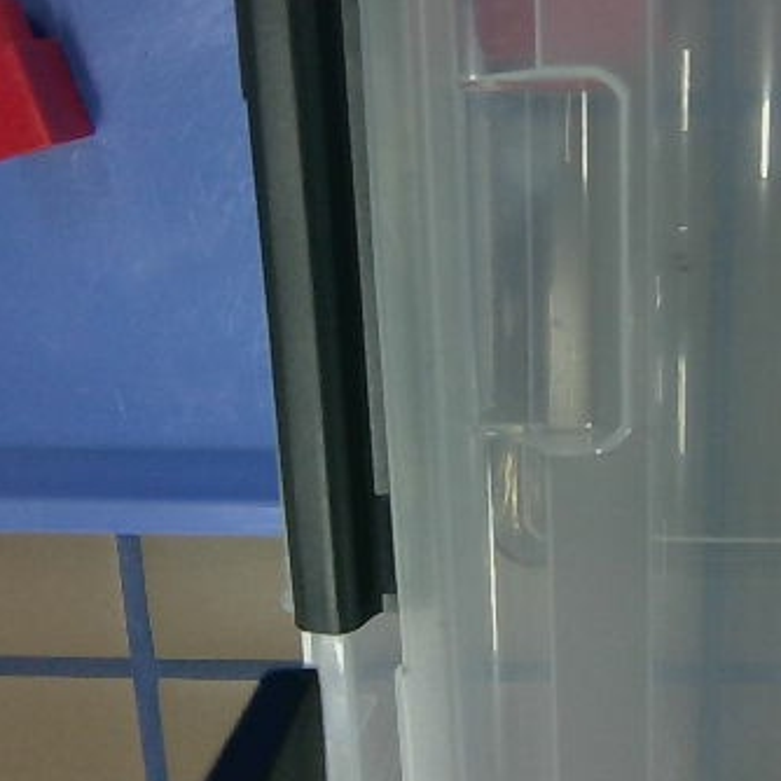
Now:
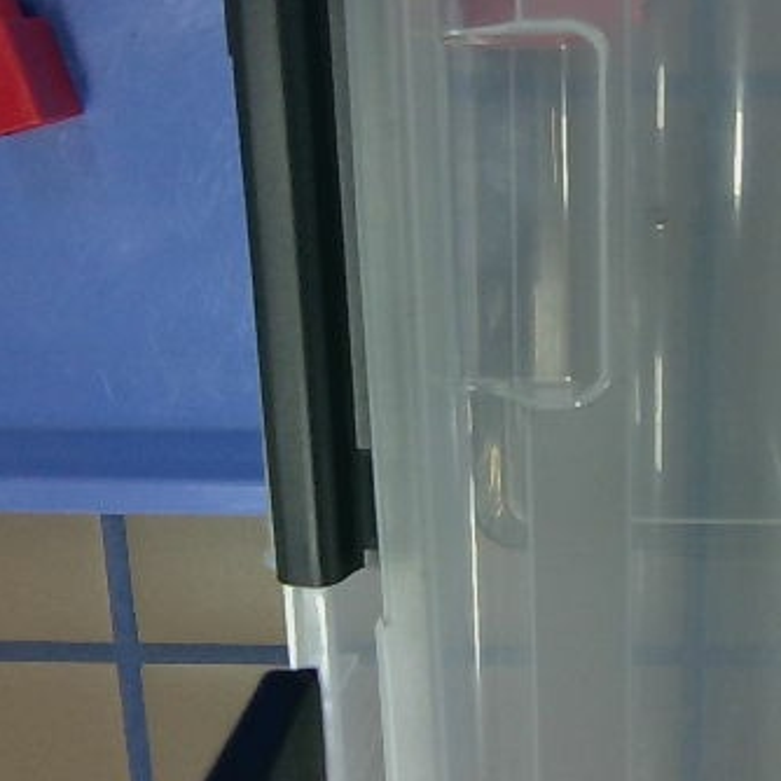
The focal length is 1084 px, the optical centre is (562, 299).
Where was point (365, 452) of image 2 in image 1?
[384, 499]
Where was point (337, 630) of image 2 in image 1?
[356, 671]
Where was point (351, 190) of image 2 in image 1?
[369, 239]
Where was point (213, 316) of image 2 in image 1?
[230, 337]
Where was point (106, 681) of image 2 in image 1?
[122, 696]
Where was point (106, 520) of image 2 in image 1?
[121, 539]
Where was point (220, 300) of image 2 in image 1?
[237, 320]
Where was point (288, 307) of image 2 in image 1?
[305, 360]
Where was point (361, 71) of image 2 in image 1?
[378, 117]
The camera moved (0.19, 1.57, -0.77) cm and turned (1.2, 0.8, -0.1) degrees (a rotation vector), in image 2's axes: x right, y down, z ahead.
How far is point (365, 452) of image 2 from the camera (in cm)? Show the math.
In image 1: (384, 499)
Lens distortion: small
Corrected for the turn = (384, 499) rotated by (-1.2, -0.8, 0.1) degrees = (367, 523)
Disparity in y = 523 - 452 = 71 px
Pixels from centre = 523 - 299 = 224 px
Depth = (focal length · move down - pixels from centre · move ahead) / disparity = (1084 · 1.57 - 224 · (-0.77)) / 71 = (1701.88 - (-172.48)) / 71 = 1874.36 / 71 = 26.4 cm
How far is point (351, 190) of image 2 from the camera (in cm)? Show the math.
In image 1: (369, 239)
Lens distortion: small
Corrected for the turn = (369, 239) rotated by (-1.2, -0.8, 0.1) degrees = (354, 261)
Disparity in y = 261 - 190 = 71 px
Pixels from centre = 261 - 299 = -38 px
Depth = (focal length · move down - pixels from centre · move ahead) / disparity = (1084 · 1.57 - (-38) · (-0.77)) / 71 = (1701.88 - 29.26) / 71 = 1672.62 / 71 = 23.6 cm
